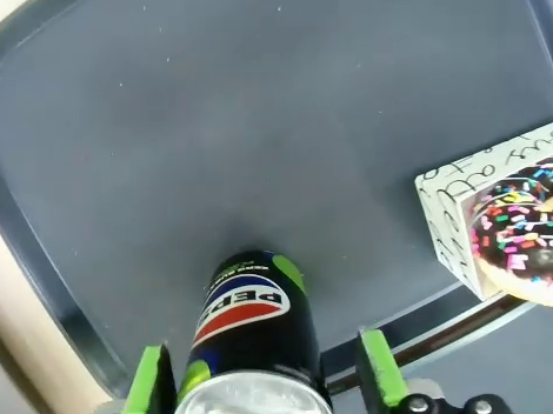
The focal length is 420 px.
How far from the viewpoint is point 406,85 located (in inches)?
8.17

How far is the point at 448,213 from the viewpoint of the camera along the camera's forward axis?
0.183 metres

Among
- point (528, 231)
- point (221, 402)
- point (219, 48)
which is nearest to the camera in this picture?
point (221, 402)

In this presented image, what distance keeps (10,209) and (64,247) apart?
40 millimetres

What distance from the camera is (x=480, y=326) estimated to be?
24.5 cm

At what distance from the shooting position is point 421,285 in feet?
0.771

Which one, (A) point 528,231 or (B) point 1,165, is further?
(B) point 1,165

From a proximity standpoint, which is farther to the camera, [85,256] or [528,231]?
[85,256]

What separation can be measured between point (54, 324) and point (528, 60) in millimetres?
325

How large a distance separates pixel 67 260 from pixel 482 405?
0.218m

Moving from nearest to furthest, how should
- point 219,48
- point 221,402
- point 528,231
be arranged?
1. point 221,402
2. point 528,231
3. point 219,48

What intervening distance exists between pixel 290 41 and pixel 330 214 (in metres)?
0.091

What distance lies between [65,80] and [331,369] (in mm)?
226

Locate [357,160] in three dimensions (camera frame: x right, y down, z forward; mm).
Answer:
(42, -24, 216)

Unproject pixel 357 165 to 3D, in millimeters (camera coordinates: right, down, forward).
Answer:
(42, -22, 216)

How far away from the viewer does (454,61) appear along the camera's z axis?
20.5 centimetres

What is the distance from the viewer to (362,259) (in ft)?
0.752

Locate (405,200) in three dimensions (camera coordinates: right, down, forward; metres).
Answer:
(0.069, -0.004, 0.222)

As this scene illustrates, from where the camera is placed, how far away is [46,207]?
214mm

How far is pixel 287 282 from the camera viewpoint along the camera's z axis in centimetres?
18.6

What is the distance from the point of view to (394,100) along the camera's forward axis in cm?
20.9

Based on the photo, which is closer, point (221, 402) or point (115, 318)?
point (221, 402)

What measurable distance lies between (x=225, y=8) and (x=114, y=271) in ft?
0.501
